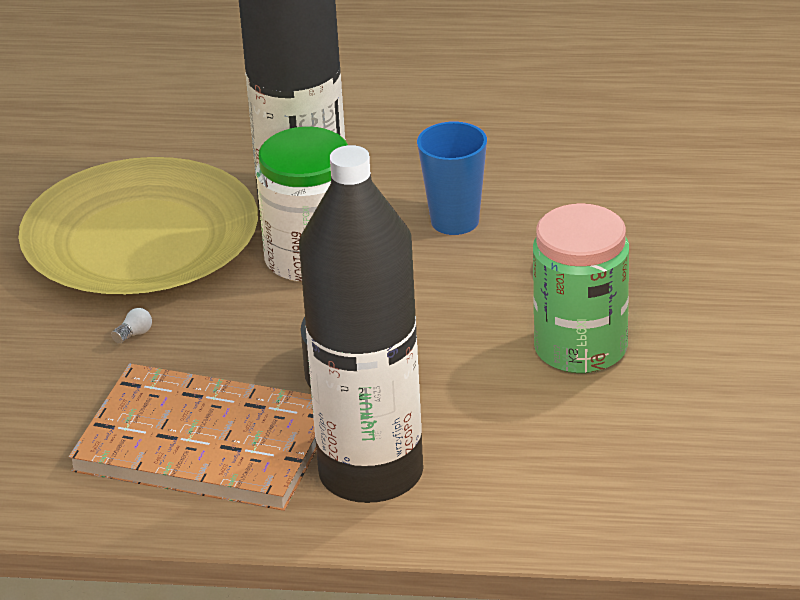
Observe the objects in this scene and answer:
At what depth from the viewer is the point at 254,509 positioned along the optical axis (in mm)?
1980

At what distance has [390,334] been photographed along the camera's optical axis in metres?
1.885

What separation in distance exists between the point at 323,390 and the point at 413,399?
75mm

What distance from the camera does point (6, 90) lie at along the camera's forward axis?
2527mm

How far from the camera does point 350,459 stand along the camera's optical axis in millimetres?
1955

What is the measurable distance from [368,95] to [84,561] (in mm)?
719

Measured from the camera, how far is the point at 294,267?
2213 mm

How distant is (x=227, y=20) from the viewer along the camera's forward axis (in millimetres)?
2623

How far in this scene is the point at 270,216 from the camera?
7.198 ft

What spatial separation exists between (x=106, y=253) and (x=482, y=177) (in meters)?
0.361

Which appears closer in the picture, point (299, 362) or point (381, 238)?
point (381, 238)

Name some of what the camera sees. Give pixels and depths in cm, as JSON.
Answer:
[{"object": "jar", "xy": [581, 288], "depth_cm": 204.1}, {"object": "bulb", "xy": [132, 325], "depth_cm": 215.9}]

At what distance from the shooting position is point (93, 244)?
90.04 inches

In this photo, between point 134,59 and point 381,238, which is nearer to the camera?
point 381,238

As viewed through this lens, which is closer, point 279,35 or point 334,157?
point 334,157

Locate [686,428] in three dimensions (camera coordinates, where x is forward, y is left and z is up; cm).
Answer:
(203.7, -24.2, -10.9)

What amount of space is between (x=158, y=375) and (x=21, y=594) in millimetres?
785

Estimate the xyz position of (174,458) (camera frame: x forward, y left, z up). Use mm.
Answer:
(2011, 188, -132)
